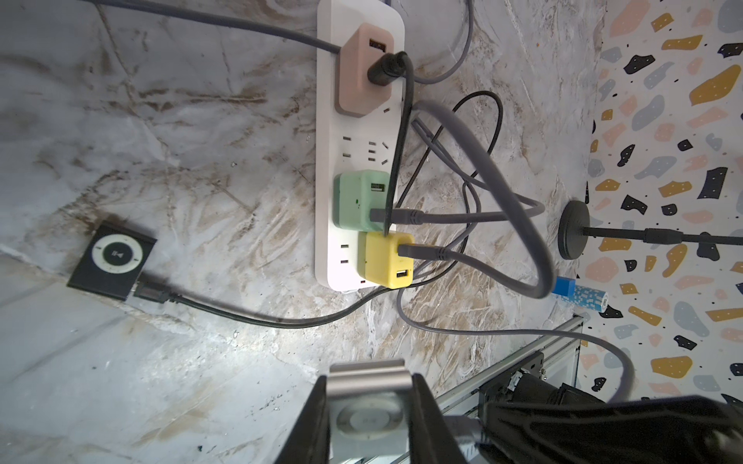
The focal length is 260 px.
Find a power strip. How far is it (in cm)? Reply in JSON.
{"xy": [354, 140], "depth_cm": 22.1}
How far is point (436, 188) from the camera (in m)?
0.321
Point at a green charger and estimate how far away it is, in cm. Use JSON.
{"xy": [360, 187], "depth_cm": 18.0}
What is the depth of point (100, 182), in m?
0.161
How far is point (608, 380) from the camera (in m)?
0.623
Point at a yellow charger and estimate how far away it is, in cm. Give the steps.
Location: (388, 268)
Edges: (363, 258), (413, 261)
Apparent size = √((413 − 363)² + (261 − 258)²) = 50 px
True size ≈ 4.1 cm
Depth = focal length × true size / apparent size = 260 × 4.1 / 50 = 21.3 cm
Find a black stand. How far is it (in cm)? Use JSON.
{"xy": [574, 231], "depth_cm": 52.9}
